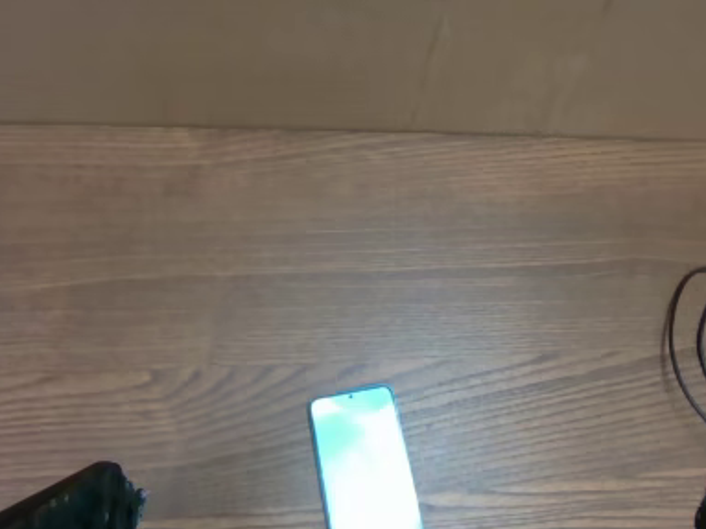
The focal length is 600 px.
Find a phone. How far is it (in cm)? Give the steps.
Position in the image: (364, 470)
Edges: (323, 495), (412, 478)
Size in the image = √((412 − 323)² + (495 − 478)²) = 91 px
Actual size ≈ 7.6 cm
Distance from the camera = focal length × actual size / size in the image = 600 × 7.6 / 91 = 50.1 cm
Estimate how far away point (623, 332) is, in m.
0.61
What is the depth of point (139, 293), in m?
0.54
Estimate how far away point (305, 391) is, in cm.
53.7
